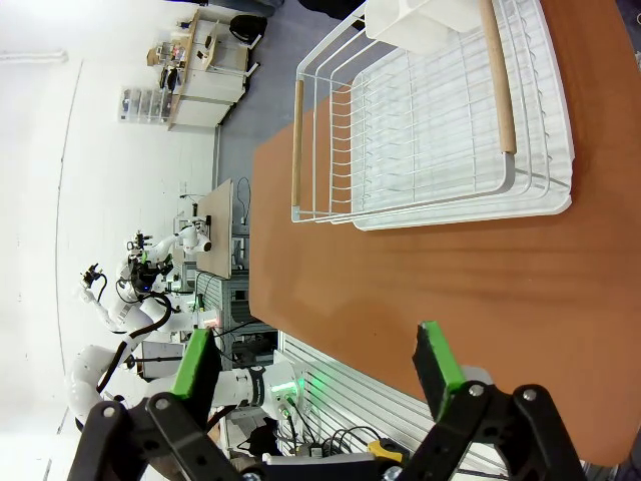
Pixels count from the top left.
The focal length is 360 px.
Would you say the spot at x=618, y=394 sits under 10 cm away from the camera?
No.
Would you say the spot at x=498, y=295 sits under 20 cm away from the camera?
No.
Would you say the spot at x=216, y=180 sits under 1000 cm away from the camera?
Yes.
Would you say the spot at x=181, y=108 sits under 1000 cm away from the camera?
Yes.
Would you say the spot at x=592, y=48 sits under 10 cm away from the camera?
No.
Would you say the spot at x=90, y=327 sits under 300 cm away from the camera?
No.
